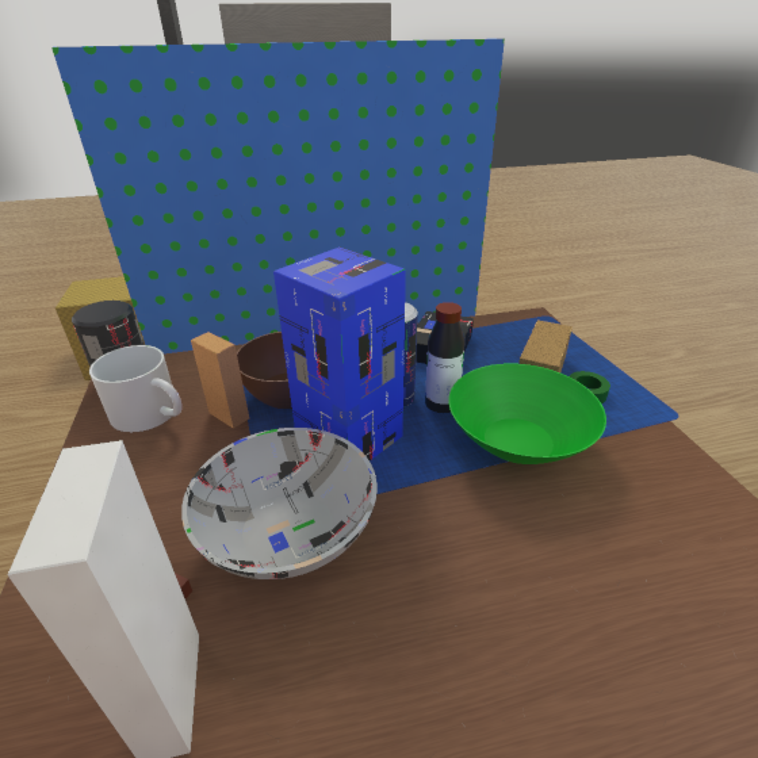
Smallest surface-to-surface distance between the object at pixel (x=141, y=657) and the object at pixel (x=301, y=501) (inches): 1.3 inches
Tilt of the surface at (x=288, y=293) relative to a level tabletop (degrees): 90°
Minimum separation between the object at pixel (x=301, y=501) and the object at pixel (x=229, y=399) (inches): 3.7 inches
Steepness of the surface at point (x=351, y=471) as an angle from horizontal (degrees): 56°
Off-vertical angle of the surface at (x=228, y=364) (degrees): 0°
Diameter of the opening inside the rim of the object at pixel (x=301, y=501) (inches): 6.7 inches
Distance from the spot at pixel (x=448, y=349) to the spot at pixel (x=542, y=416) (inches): 5.8 inches
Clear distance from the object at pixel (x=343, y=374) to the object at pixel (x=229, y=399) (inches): 3.0 inches
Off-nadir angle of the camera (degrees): 56°
